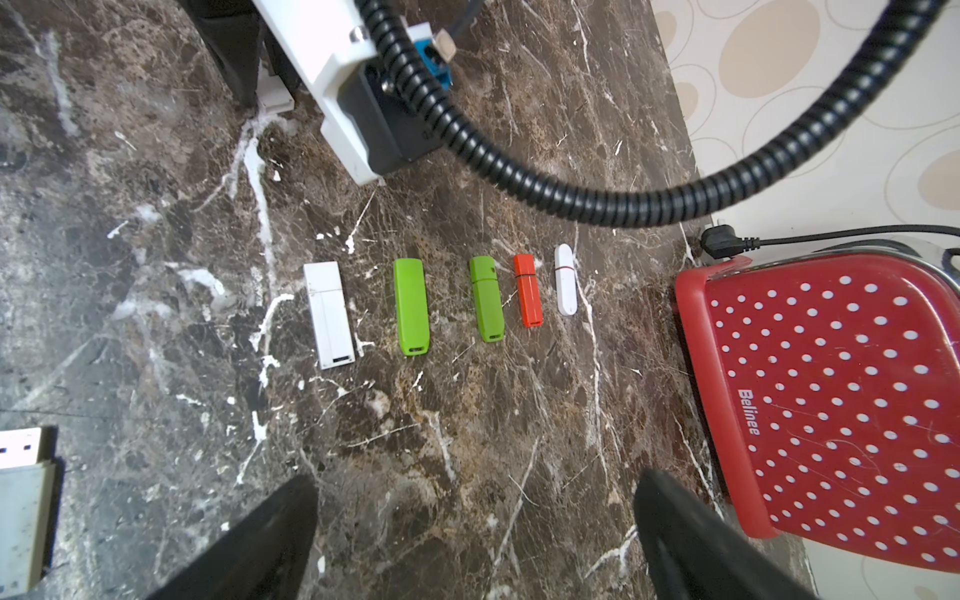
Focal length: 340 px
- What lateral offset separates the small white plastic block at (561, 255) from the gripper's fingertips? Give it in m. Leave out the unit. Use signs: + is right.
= 0.07
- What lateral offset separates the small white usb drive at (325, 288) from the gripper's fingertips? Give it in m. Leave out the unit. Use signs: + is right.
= -0.09
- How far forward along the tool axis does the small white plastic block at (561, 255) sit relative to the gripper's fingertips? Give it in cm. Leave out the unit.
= 22
